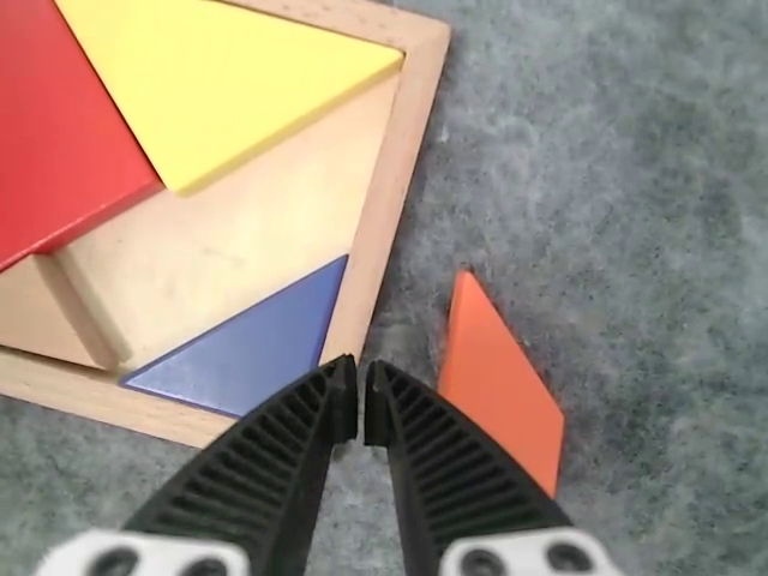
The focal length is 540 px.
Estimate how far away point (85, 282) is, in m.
0.151
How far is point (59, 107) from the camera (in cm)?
13.9
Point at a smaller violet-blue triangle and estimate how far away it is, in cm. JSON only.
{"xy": [246, 348], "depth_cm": 14.3}
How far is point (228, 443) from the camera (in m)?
0.097
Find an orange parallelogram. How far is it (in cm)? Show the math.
Position in the image: (498, 373)
Edges: (448, 321), (556, 486)
Span in the image = √((556 - 448)² + (486 - 321)²) = 197 px
True span ≈ 5.2 cm
Depth = focal length · true span / span in the image = 540 · 5.2 / 197 = 14.3 cm
